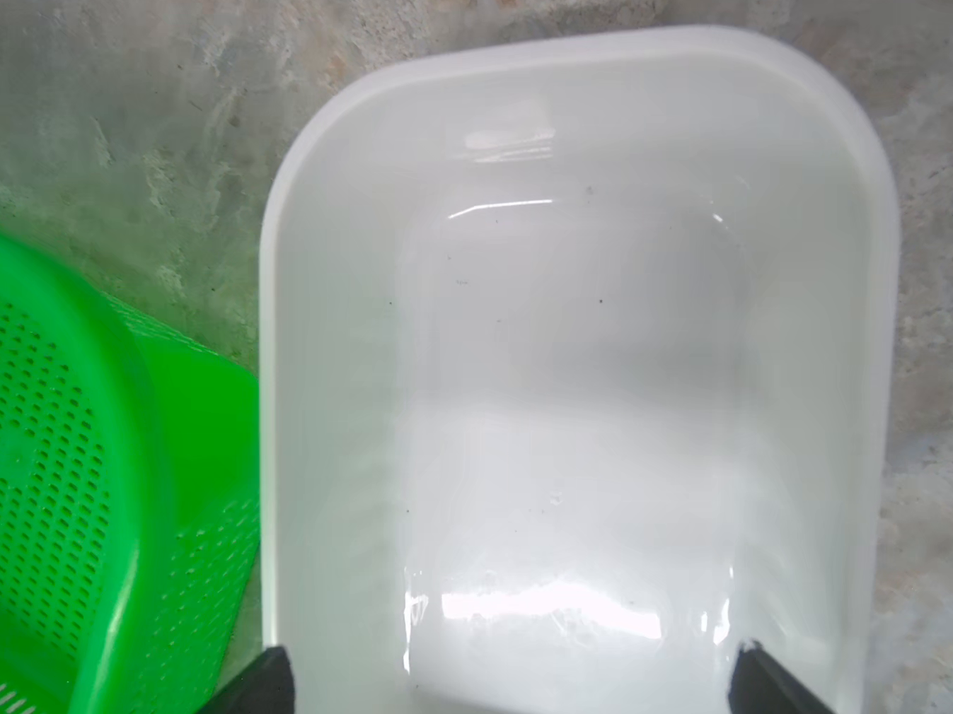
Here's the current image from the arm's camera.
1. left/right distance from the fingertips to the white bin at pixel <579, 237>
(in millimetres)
19 millimetres right
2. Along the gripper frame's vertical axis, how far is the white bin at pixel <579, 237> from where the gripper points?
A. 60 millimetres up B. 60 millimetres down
A
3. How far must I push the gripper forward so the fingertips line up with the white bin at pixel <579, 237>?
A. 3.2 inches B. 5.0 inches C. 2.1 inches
B
